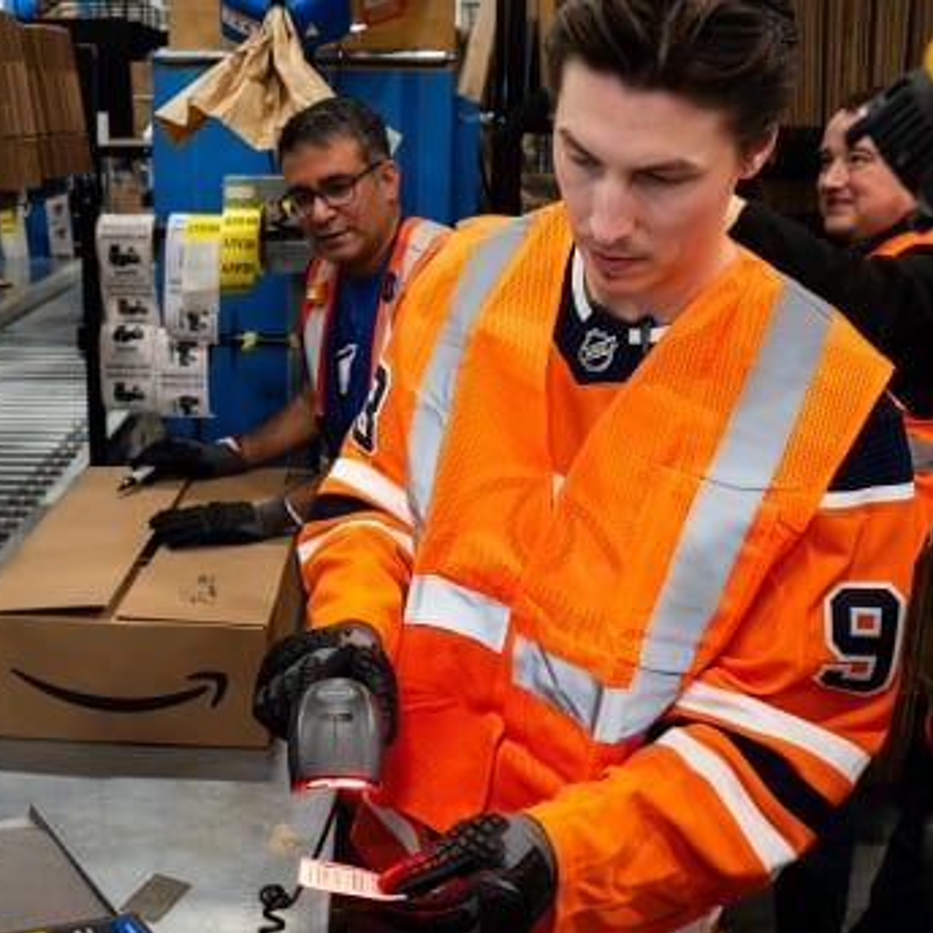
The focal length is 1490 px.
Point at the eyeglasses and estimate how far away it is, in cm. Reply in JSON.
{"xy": [326, 191], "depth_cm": 180.4}
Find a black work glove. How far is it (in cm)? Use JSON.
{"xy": [223, 522], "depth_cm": 185.4}
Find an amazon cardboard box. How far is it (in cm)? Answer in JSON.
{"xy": [128, 622], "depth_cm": 165.8}
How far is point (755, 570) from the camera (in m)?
0.978
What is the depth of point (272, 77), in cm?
196.4
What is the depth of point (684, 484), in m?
0.988
